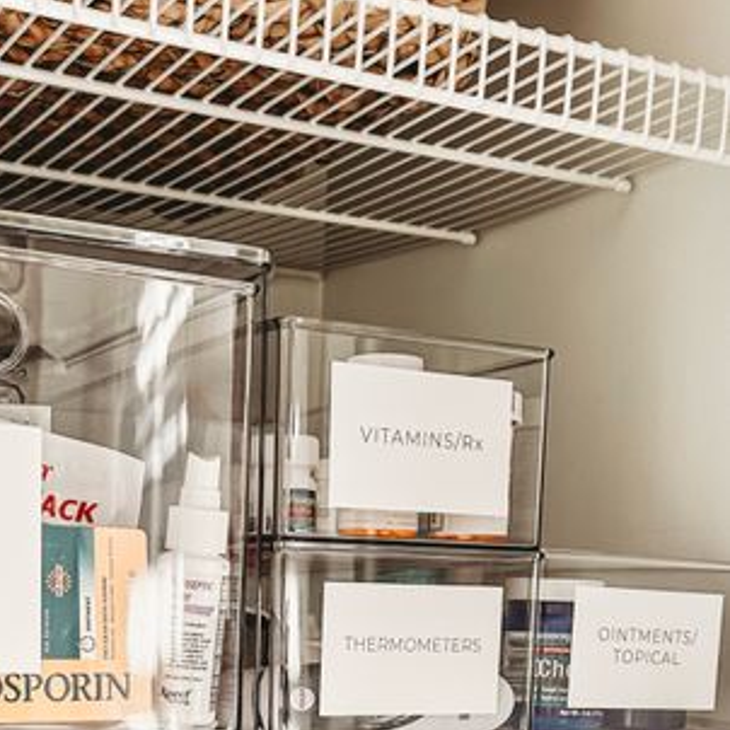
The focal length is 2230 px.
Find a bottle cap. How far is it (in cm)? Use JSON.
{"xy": [199, 511], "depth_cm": 114.5}
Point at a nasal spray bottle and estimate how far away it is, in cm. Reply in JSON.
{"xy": [194, 600], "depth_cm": 114.1}
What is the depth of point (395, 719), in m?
1.211
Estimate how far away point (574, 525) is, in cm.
146.3
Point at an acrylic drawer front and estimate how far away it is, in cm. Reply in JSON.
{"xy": [402, 436], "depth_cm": 119.0}
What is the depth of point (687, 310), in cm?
136.0
